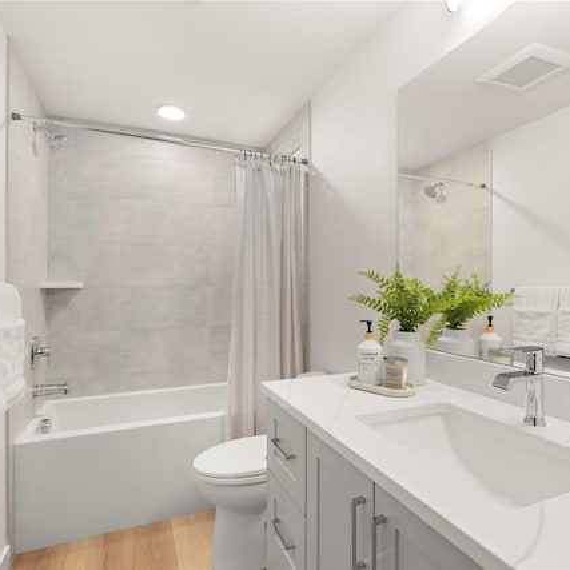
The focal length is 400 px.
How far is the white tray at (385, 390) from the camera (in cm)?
122.5
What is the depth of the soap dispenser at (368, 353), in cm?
130.2
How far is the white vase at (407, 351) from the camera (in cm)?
131.5
